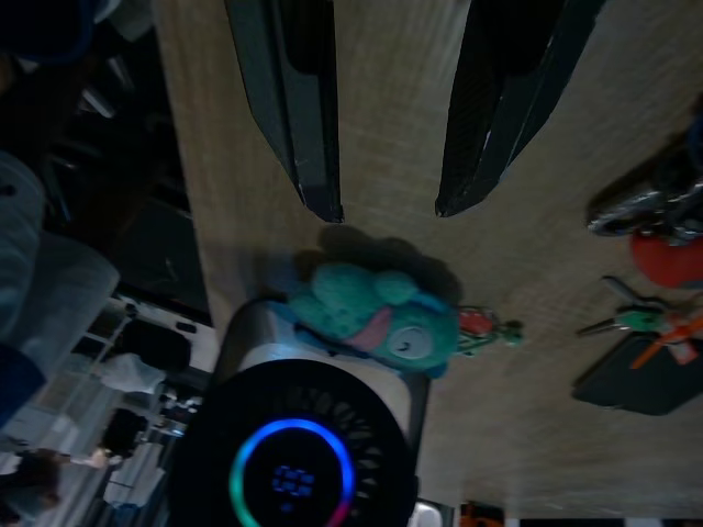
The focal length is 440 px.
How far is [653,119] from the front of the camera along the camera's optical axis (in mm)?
140

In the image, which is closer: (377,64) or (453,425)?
(377,64)

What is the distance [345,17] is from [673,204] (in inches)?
4.90

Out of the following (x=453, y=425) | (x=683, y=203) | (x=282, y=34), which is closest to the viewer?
(x=282, y=34)

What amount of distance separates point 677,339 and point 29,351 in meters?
0.854

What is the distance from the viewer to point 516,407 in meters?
0.386

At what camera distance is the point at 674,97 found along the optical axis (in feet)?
0.437

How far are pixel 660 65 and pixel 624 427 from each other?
1.129ft

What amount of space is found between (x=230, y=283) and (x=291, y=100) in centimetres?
23.7

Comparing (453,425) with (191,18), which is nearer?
(191,18)

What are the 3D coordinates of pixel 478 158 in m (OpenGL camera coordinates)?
(0.023, 0.020, -0.081)

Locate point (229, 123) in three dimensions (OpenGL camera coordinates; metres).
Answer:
(-0.050, 0.060, -0.180)

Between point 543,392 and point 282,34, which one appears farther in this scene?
point 543,392

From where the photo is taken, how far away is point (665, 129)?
142 millimetres

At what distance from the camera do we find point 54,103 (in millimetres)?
833

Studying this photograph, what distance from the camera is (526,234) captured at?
19.6cm

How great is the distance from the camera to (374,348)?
23.5 centimetres

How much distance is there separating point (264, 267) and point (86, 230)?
0.800 metres

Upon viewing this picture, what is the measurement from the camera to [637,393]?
293 mm

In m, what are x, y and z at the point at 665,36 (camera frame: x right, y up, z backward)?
(0.086, 0.064, -0.121)

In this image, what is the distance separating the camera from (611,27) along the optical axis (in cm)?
12.1

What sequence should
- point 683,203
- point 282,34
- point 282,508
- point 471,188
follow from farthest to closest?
point 282,508, point 683,203, point 471,188, point 282,34
